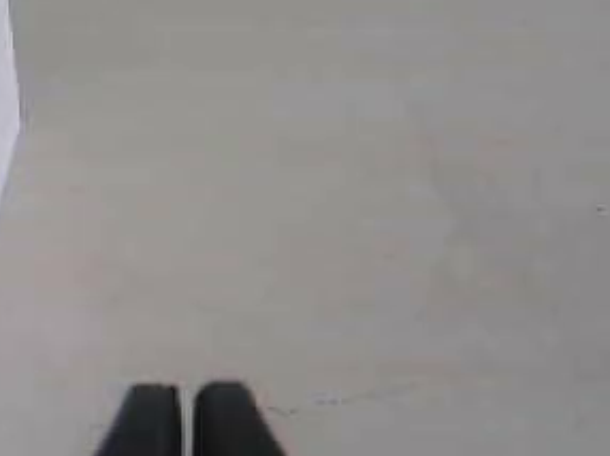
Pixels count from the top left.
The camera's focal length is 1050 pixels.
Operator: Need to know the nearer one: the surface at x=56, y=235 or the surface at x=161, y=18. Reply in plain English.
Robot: The surface at x=56, y=235 is closer.
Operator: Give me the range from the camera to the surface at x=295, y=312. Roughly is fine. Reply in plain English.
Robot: Depth: 15 inches.
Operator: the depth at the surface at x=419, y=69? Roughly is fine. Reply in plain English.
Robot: Somewhere near 21 inches.
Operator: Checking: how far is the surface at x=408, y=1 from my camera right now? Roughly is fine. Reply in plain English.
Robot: Roughly 24 inches.
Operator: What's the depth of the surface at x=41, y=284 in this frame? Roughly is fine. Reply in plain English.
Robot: About 15 inches from the camera.
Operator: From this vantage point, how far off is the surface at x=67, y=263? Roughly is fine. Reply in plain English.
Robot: Somewhere near 16 inches.
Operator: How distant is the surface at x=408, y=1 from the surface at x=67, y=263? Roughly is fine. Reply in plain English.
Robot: They're about 11 inches apart.
